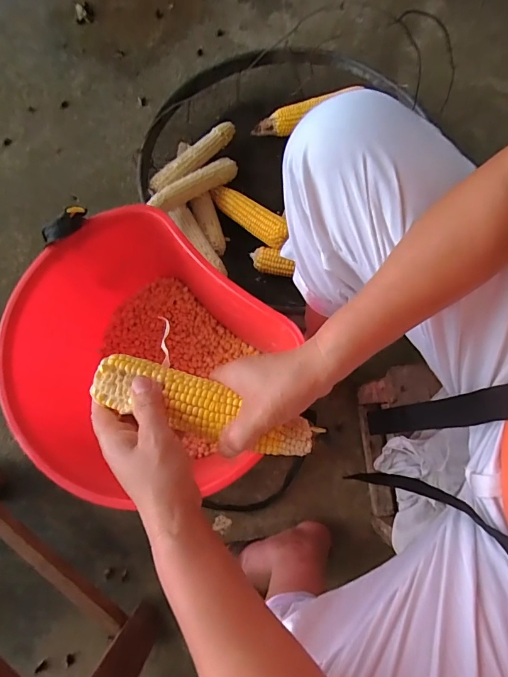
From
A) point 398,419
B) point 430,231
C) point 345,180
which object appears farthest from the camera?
point 398,419

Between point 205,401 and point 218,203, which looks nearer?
point 205,401

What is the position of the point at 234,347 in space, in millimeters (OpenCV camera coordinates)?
(-30, 14, 626)

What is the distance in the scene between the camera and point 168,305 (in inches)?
24.97

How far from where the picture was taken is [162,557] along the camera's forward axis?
0.271 meters

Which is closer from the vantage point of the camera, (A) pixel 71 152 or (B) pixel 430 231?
(B) pixel 430 231

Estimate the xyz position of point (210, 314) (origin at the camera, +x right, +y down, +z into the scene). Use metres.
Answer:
(-0.068, -0.038, 0.639)

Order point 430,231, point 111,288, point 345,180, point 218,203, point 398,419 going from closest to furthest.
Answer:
point 430,231 → point 345,180 → point 398,419 → point 111,288 → point 218,203

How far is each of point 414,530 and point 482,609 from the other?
0.143 metres

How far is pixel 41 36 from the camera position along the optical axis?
29.88 inches

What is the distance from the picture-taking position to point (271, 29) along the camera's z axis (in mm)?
798

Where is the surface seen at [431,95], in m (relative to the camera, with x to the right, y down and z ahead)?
(0.333, -0.456, 0.746)

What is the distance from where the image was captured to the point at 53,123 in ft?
2.475

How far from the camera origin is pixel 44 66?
76.2 cm

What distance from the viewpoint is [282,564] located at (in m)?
0.509

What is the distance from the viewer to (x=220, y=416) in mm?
320

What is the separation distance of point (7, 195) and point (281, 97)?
543 millimetres

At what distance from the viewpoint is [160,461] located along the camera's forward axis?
0.289 metres

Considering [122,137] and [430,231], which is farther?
[122,137]

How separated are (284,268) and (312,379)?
0.402 m

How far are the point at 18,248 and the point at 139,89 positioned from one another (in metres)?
0.363

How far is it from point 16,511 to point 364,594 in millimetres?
524
